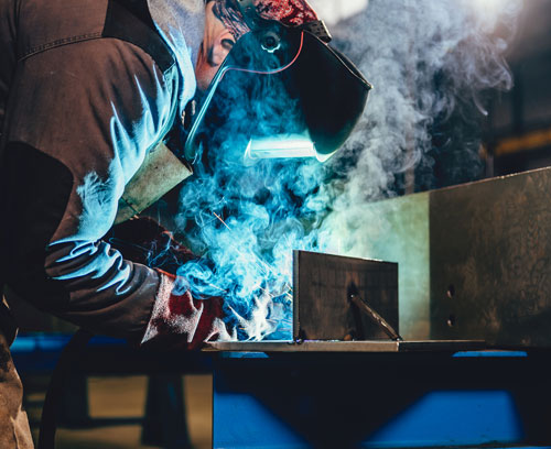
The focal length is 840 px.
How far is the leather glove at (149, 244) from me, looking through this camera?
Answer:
1.45 m.
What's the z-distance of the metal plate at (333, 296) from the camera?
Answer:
1.33 m.
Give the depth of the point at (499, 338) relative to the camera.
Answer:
1.46 m.
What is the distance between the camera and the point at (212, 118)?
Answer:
1.39 m.
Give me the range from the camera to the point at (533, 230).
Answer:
1.42 m.
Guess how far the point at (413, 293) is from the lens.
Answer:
1.72 m.
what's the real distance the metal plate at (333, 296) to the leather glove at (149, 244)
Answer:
0.34 m.
